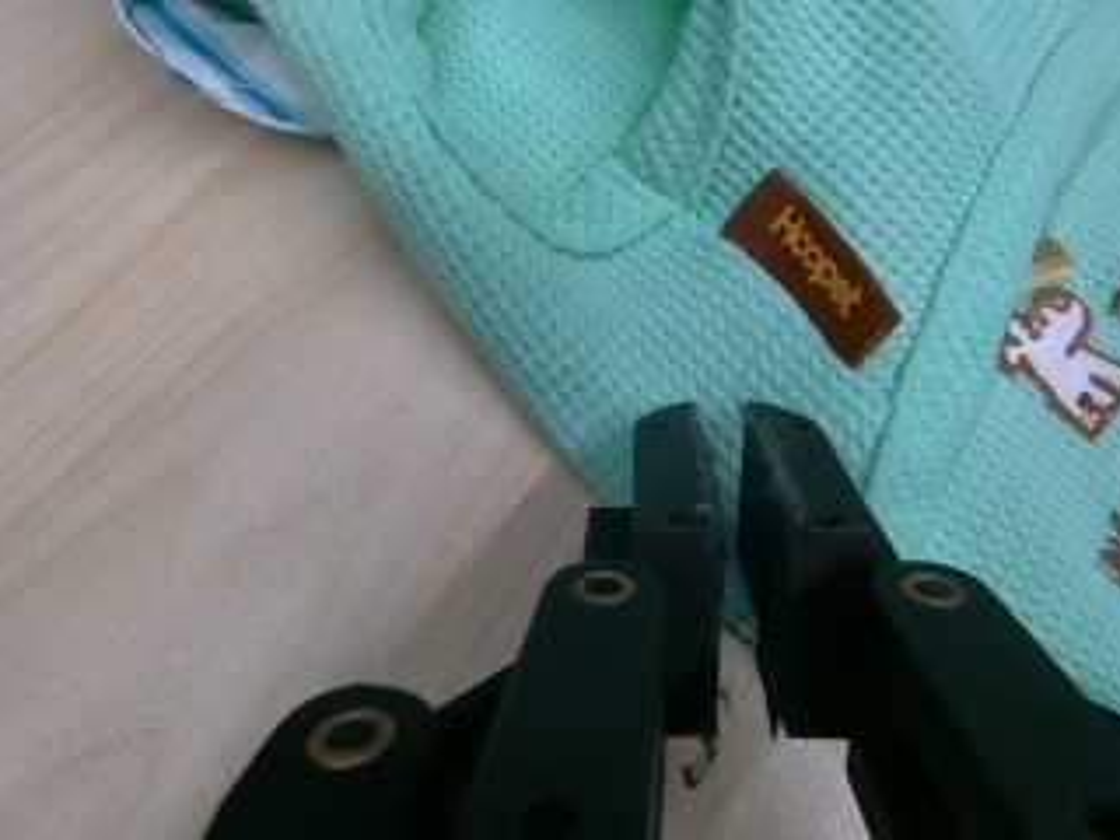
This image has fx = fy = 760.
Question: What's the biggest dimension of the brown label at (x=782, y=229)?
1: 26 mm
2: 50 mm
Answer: 1

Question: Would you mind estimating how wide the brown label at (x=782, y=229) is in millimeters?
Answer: 10 mm

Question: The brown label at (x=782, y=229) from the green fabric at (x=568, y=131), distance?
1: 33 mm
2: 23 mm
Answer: 1

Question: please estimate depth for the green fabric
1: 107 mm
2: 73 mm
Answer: 1

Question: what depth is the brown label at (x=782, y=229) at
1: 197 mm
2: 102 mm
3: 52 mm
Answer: 2

